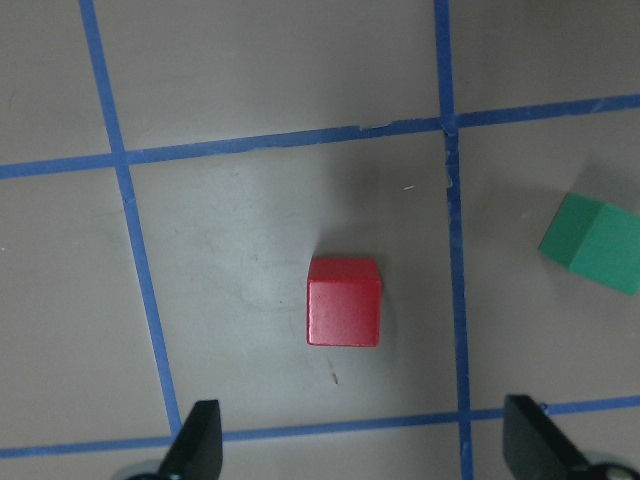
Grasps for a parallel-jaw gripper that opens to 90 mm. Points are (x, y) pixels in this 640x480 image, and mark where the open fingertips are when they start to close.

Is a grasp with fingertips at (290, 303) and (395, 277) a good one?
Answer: Yes

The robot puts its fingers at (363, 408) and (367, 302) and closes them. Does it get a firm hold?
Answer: No

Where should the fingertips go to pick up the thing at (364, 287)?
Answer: [[294, 297], [391, 299]]

